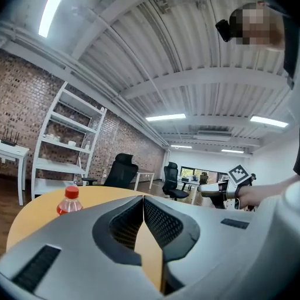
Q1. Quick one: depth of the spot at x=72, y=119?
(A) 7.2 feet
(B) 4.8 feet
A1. B

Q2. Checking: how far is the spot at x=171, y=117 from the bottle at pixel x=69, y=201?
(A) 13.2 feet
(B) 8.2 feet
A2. B

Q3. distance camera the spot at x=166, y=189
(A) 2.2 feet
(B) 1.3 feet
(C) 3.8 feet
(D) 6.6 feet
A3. D

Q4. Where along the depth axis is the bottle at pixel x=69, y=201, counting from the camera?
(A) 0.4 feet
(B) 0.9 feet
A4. A

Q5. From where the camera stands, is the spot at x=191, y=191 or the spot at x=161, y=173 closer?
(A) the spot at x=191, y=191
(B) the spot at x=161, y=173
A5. A

